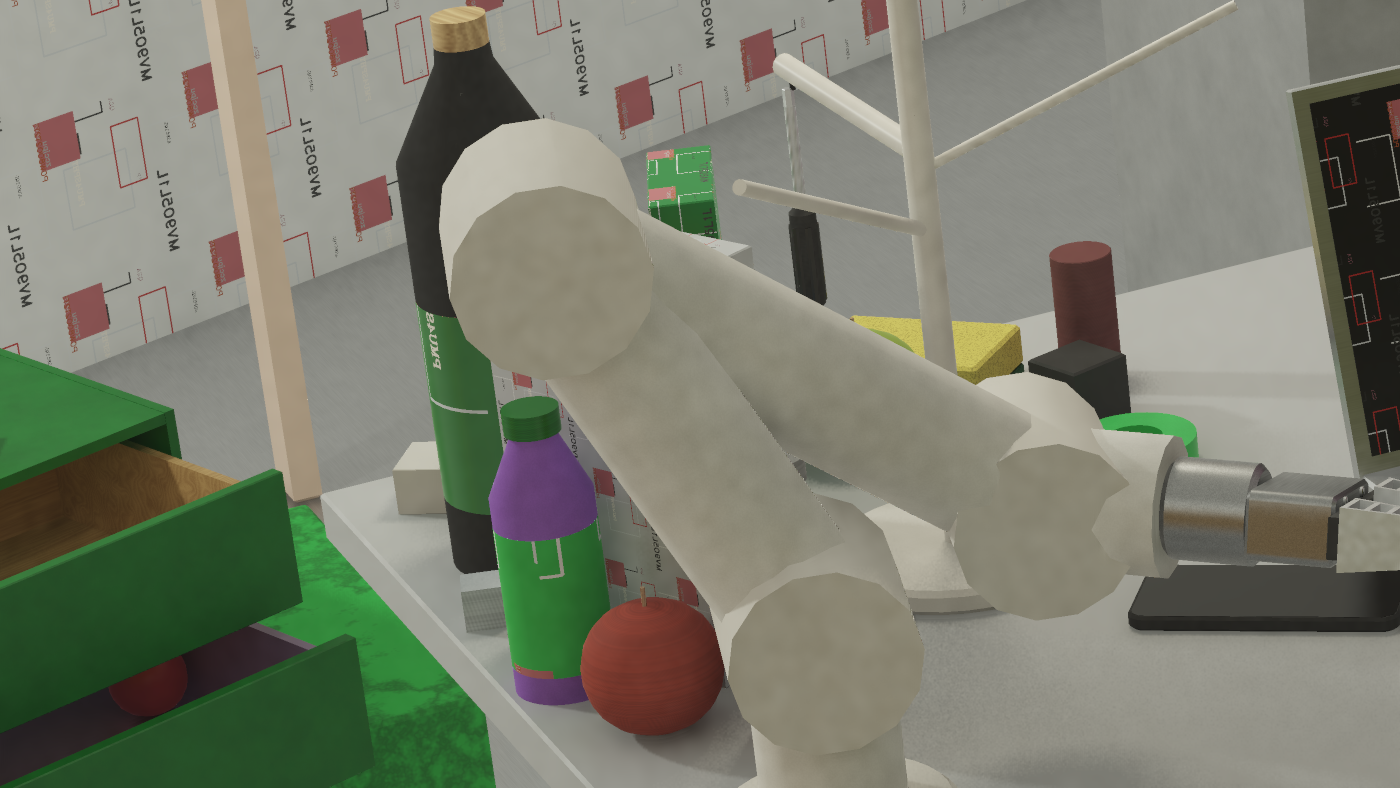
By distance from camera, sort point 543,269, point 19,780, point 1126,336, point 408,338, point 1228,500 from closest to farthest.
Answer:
1. point 543,269
2. point 1228,500
3. point 1126,336
4. point 19,780
5. point 408,338

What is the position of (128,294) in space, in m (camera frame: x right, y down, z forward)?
(-0.647, -0.113, 5.874)

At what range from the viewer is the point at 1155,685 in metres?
2.62

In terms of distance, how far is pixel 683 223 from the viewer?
288.5 centimetres

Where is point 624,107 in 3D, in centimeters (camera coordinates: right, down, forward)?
(-9.2, -34.8, 630.7)

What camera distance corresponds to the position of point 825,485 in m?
2.91

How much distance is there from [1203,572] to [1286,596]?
0.06m

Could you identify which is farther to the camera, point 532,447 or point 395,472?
point 395,472

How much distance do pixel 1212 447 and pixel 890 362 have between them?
0.51m

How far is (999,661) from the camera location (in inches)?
104.86

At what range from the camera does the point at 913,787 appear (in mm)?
2458

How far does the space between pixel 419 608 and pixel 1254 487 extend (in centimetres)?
55.5

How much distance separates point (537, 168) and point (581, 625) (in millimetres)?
423

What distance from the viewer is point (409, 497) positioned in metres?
2.94

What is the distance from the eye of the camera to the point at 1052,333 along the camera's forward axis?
10.136 ft

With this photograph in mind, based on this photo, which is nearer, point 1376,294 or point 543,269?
point 543,269

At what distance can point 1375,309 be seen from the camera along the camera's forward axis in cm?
279.7
